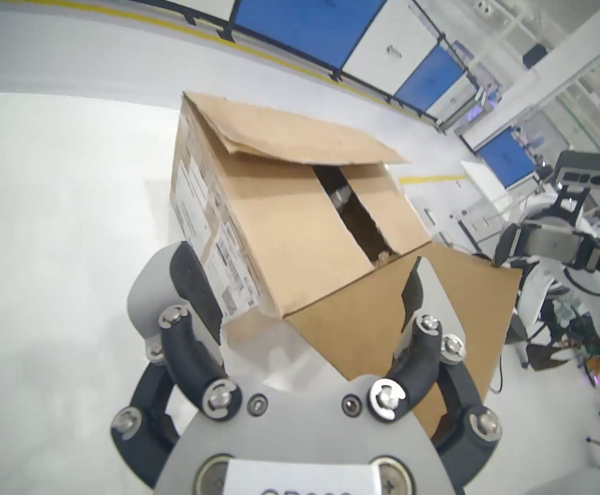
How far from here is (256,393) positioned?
6.0 cm

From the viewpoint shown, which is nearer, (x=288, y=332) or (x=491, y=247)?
(x=288, y=332)

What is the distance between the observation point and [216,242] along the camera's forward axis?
22.5 cm

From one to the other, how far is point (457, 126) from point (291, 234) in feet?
21.405

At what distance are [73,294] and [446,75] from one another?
5.075 meters

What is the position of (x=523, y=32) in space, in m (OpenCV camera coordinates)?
(4.183, -4.153, 3.581)

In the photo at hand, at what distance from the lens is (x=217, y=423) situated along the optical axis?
0.055 m

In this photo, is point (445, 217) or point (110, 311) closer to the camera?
point (110, 311)

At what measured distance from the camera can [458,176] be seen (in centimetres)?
390.1

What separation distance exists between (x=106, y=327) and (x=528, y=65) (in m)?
6.810

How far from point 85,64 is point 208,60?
83.8 centimetres

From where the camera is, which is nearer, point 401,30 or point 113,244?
point 113,244

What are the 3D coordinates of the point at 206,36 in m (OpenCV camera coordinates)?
(-0.820, -1.737, 1.727)

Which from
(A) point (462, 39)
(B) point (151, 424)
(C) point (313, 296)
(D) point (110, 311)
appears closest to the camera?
(B) point (151, 424)

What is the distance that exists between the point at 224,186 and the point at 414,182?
3.027 meters

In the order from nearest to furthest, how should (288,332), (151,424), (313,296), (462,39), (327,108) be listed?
1. (151,424)
2. (313,296)
3. (288,332)
4. (327,108)
5. (462,39)

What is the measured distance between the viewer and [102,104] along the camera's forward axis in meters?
0.333

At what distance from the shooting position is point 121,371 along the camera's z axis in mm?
219

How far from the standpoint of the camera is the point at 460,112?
452.0cm

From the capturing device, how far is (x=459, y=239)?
250.9 cm

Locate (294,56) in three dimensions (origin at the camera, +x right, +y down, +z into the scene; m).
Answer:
(-0.125, -2.079, 2.347)

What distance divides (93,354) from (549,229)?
555 mm

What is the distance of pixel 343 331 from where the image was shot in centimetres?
18.0
